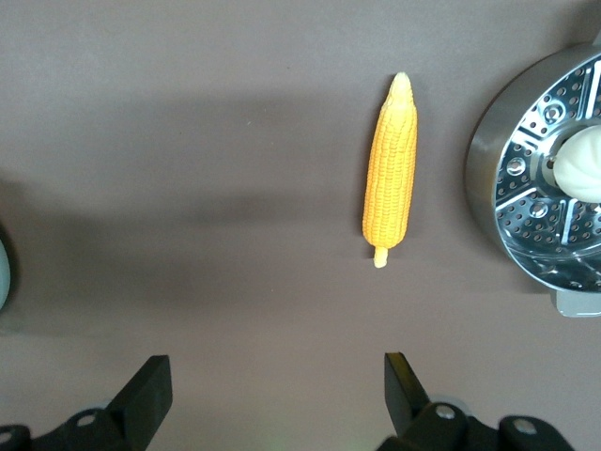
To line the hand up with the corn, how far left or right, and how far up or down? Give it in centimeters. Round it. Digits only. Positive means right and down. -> (+10, -9)
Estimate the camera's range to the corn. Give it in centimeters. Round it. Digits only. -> 37
